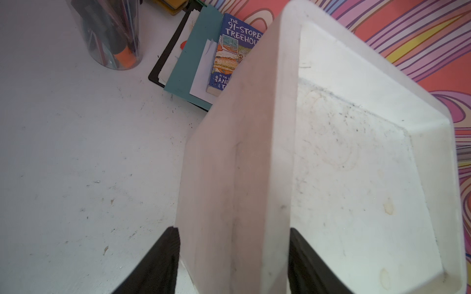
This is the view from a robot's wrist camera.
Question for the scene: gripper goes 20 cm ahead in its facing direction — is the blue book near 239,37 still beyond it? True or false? true
